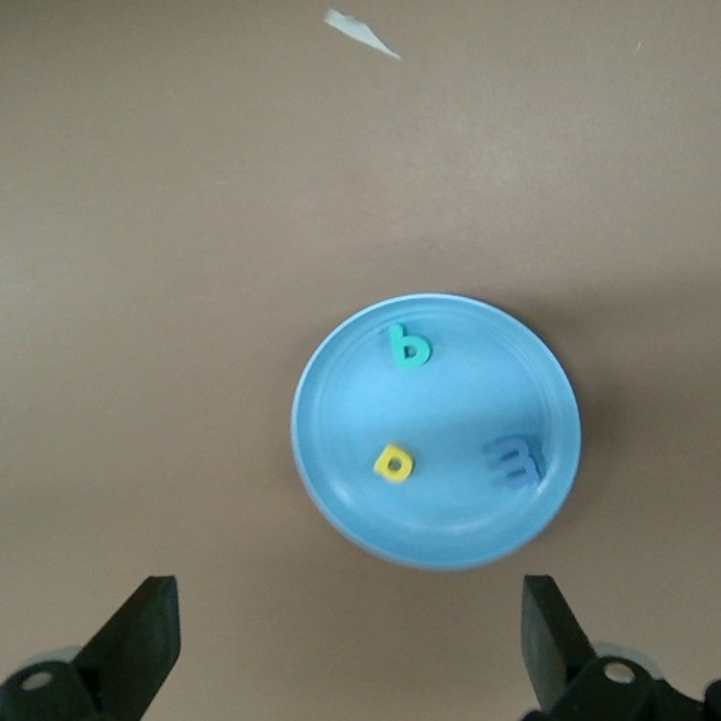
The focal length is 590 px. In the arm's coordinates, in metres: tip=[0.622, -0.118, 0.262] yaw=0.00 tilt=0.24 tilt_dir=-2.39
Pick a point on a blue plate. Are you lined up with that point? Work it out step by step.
Blue plate: pixel (439, 377)
Going straight down, the gripper lands at: (439, 367)
Offset right in the image ≈ 0.000 m
Offset up in the image ≈ -0.007 m
Image right, in the arm's axes = (cos(yaw), sin(yaw)) = (cos(0.00), sin(0.00)) = (1.000, 0.000)
Image up, in the arm's axes = (-sin(yaw), cos(yaw)) = (0.000, 1.000)
Move = offset right * image right + offset up * image up = 0.000 * (1.000, 0.000) + (-0.007) * (0.000, 1.000) = (0.000, -0.007) m
Goal = tip + move = (0.622, -0.118) + (0.000, -0.007) = (0.622, -0.125) m
Length of the move = sqrt(0.000^2 + (-0.007)^2) = 0.007 m
Lined up (within 0.02 m)? 0.007 < 0.02, so yes
